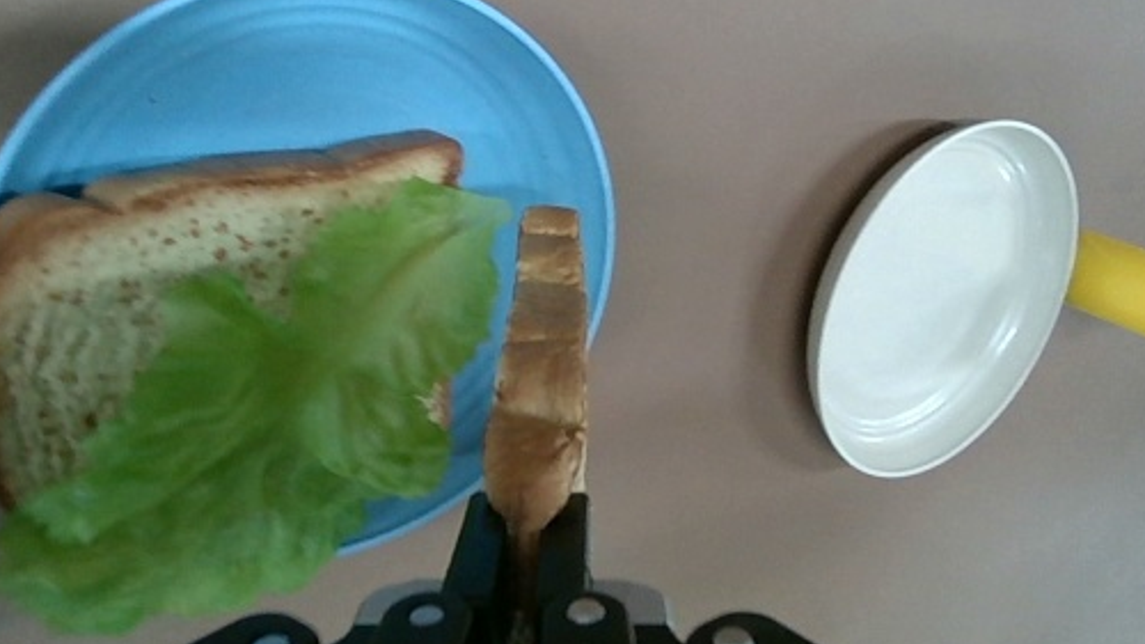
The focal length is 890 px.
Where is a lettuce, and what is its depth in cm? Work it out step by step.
Position in the image: (250, 445)
Opposite edges: (136, 624), (444, 188)
Size in pixels = √((444 − 136)² + (624 − 188)²) = 534 px
Real size ≈ 15.0 cm
Depth = focal length × real size ÷ size in pixels = 890 × 15.0 ÷ 534 = 25.0 cm
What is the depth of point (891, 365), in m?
0.48
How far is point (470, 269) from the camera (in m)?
0.27
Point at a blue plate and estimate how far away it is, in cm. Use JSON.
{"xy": [296, 56], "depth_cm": 26.4}
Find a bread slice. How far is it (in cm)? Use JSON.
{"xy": [62, 280], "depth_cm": 22.5}
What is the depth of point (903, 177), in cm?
40.4
